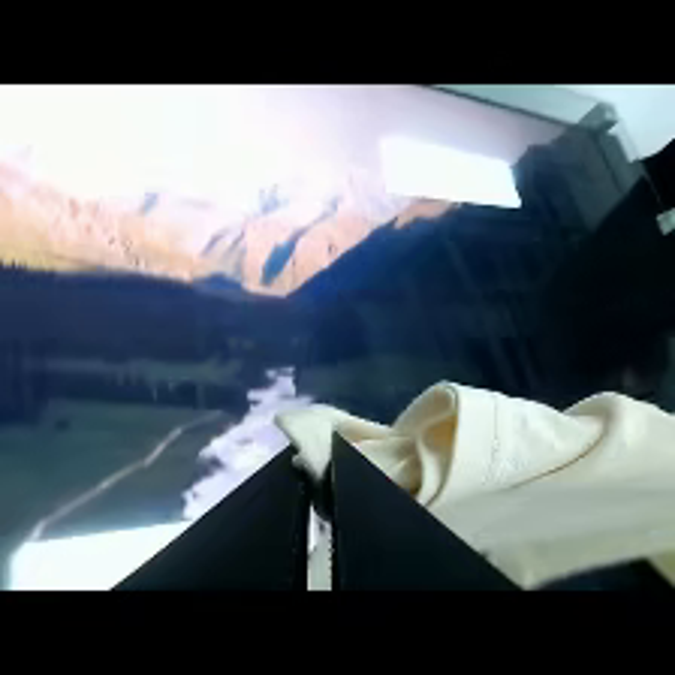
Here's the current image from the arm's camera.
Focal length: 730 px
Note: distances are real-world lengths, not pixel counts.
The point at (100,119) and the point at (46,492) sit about 398 mm from each other.
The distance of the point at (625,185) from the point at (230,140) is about 763 mm.
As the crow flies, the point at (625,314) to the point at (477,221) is 270 mm.
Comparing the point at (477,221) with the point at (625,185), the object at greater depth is the point at (625,185).
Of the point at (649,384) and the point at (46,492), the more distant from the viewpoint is the point at (649,384).
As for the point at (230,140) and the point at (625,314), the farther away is the point at (625,314).
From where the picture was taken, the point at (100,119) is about 742 mm away.
